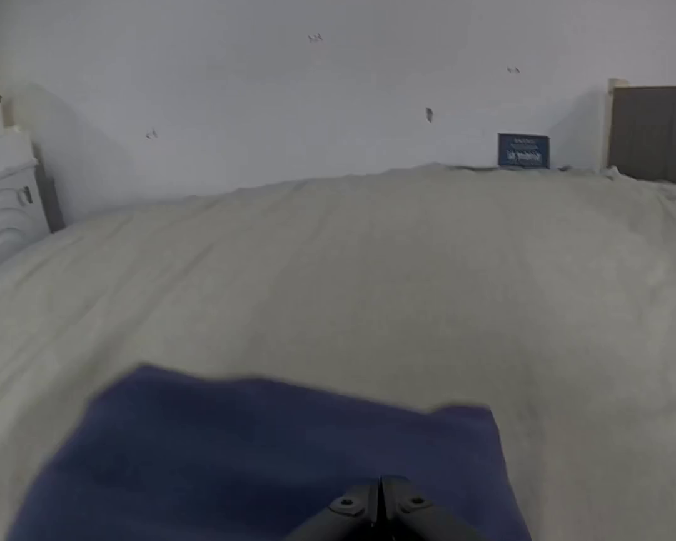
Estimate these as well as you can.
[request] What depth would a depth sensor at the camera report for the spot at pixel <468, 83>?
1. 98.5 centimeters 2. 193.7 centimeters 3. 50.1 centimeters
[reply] 1
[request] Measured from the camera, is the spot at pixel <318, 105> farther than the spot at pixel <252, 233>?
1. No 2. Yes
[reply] 2
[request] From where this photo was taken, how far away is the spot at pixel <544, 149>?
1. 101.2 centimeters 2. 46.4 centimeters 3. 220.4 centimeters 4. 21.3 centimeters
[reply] 1
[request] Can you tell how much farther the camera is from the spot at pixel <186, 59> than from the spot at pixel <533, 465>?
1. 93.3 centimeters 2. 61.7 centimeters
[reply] 1
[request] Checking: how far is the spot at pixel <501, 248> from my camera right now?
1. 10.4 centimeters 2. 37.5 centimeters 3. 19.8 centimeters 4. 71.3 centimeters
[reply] 2
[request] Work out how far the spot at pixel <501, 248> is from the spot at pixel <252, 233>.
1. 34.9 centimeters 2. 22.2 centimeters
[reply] 1
